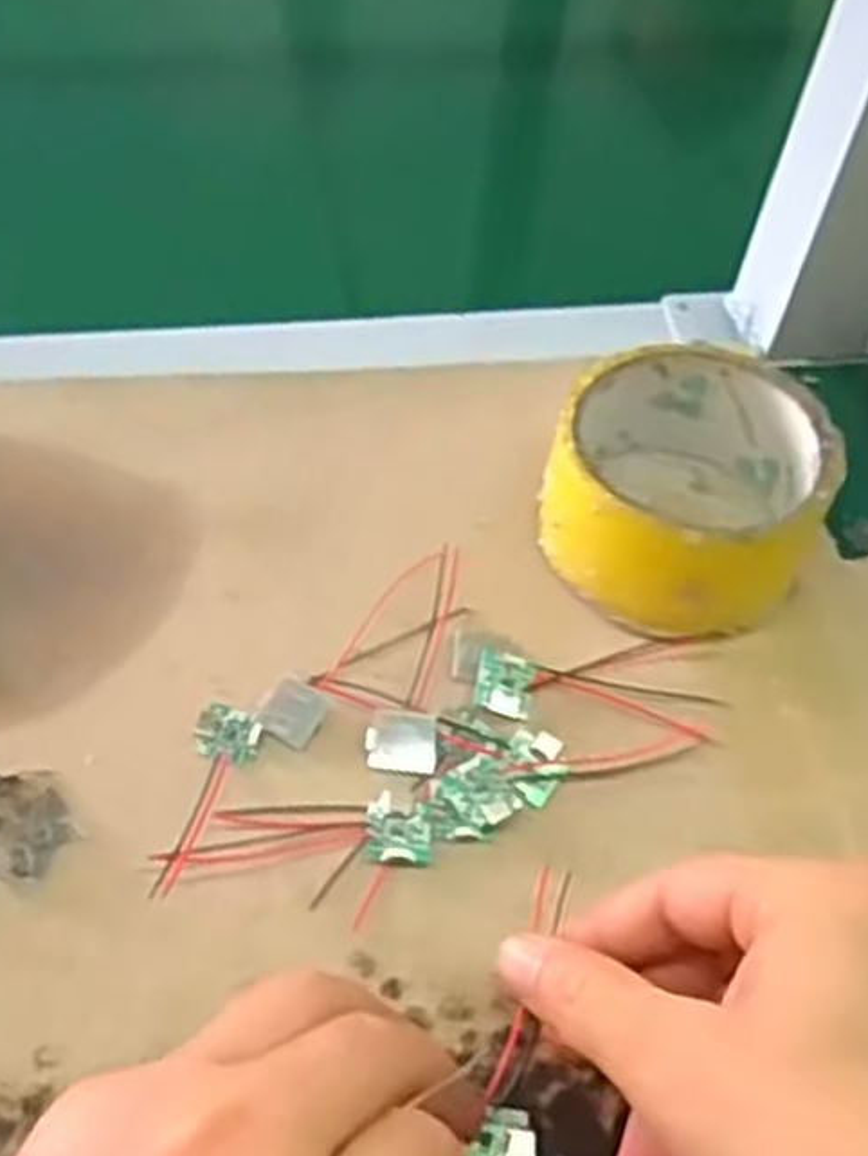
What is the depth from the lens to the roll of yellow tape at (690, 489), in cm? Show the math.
Edge pixels: (540, 483), (843, 483)
Physical span across the view ≈ 9.7 cm
Apparent span = 843 - 540 = 303 px
Focal length ≈ 1290 px
Depth = focal length · physical span / apparent span = 1290 · 9.7 / 303 = 41.3 cm
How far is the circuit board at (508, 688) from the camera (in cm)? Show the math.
Edge pixels: (510, 652), (496, 716)
Physical span across the view ≈ 2.0 cm
Apparent span = √((510 - 496)² + (716 - 652)²) = 66 px
Depth = focal length · physical span / apparent span = 1290 · 2.0 / 66 = 39.1 cm
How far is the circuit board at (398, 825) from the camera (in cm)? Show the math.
Edge pixels: (388, 791), (388, 866)
Physical span across the view ≈ 2.1 cm
Apparent span = 866 - 791 = 75 px
Depth = focal length · physical span / apparent span = 1290 · 2.1 / 75 = 36.1 cm
